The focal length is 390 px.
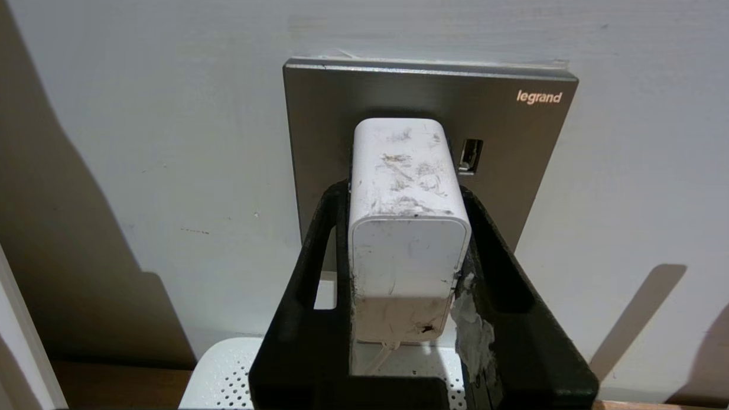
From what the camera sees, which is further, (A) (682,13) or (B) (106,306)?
(B) (106,306)

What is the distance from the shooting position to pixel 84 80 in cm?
13.9

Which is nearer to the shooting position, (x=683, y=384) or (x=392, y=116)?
(x=392, y=116)

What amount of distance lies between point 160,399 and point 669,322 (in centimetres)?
29.5

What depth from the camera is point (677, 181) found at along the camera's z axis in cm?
14.2

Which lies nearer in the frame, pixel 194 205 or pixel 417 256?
pixel 417 256

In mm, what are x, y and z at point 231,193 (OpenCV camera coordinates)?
(-57, -5, 165)

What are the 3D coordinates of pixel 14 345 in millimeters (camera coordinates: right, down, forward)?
(-108, 43, 117)

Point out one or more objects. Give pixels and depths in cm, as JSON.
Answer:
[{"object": "socket", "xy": [507, 148], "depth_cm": 13.1}]

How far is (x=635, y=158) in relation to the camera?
138 millimetres

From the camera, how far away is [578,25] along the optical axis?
0.371 ft

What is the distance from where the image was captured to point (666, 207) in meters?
0.149

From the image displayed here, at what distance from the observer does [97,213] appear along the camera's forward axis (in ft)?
0.590

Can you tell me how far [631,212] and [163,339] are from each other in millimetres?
266

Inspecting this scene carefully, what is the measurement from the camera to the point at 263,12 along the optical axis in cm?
11.9

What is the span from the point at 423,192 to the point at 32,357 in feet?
0.435

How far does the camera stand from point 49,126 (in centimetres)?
15.2

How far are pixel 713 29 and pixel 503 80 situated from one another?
6.1cm
